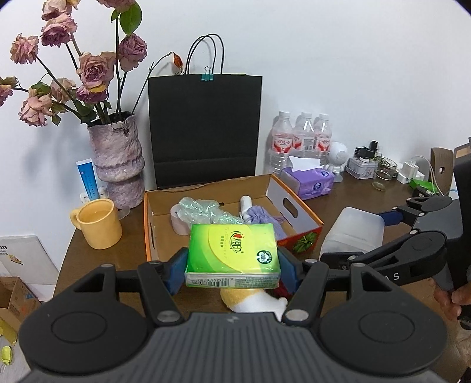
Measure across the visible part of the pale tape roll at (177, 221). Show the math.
Physical size ≈ 6.8 cm
Edge pixels: (172, 207), (184, 235)
Size in the image = √((184 − 172)² + (235 − 207)²) = 30 px
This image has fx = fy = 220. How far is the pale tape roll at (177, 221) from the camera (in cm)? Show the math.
Distance from the camera = focal length × physical size / size in the image = 220 × 6.8 / 30 = 49.9 cm
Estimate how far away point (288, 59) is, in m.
0.539
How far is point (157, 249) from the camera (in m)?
0.436
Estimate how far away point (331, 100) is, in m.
0.641
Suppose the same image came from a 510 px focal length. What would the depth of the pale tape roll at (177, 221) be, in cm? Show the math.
Distance from the camera = focal length × physical size / size in the image = 510 × 6.8 / 30 = 115.6 cm
